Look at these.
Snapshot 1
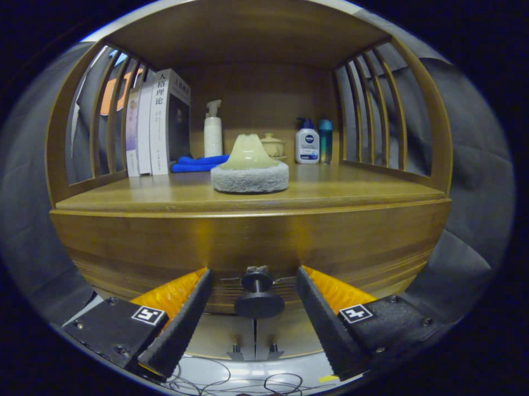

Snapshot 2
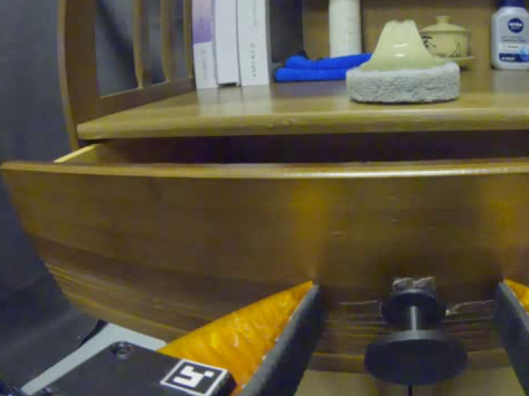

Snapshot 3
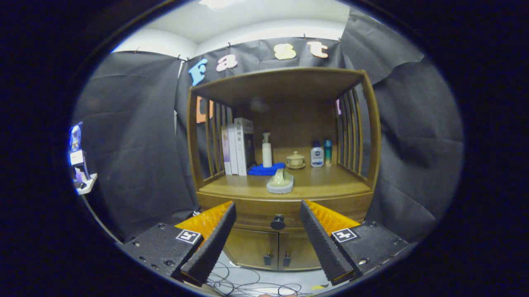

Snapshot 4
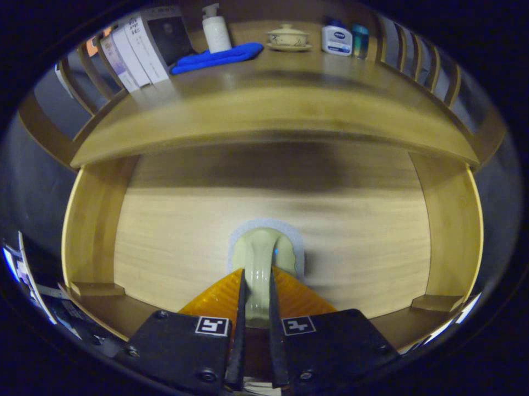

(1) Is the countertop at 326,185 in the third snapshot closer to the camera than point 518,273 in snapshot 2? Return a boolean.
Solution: false
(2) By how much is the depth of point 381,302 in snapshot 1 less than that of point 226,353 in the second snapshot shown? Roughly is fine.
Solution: 4 cm
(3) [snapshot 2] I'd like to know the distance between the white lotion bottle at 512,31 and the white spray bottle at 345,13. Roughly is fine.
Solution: roughly 24 cm
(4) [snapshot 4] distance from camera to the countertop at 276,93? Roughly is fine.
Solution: roughly 12 cm
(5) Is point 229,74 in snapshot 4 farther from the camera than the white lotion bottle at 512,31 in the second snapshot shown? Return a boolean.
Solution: false
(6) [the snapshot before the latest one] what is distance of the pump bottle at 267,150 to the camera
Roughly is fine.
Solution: roughly 63 cm
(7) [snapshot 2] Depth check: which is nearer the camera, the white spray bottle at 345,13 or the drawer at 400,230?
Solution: the drawer
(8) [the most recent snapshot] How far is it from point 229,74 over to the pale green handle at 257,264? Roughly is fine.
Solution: roughly 23 cm
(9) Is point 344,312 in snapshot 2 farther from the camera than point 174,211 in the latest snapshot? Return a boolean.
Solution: false
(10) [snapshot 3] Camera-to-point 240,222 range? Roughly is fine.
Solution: roughly 34 cm
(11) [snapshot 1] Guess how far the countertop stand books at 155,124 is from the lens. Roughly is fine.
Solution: roughly 27 cm
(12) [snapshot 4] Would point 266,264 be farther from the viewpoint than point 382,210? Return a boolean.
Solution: false
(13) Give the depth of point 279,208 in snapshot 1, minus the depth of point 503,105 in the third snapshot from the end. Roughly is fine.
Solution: -4 cm
